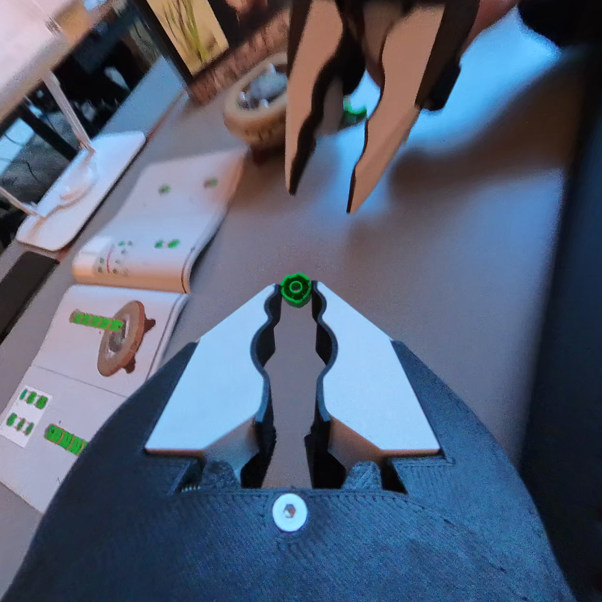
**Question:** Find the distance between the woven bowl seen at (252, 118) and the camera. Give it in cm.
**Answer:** 26.0 cm.

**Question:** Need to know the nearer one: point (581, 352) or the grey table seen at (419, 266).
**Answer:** Point (581, 352).

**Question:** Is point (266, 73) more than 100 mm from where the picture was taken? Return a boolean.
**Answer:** True

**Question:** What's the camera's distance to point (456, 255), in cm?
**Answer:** 19.3 cm.

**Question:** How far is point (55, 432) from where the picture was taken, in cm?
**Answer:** 24.6 cm.

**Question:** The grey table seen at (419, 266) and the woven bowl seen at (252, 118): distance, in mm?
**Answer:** 195 mm.

